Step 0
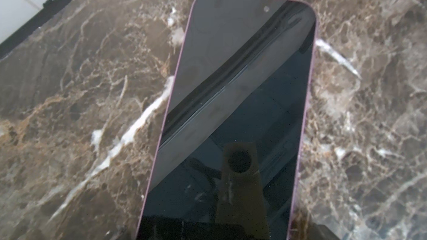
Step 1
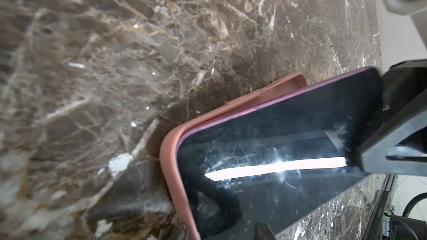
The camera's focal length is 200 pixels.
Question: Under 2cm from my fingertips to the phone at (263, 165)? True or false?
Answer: False

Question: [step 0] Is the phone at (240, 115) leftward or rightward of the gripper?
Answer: Right

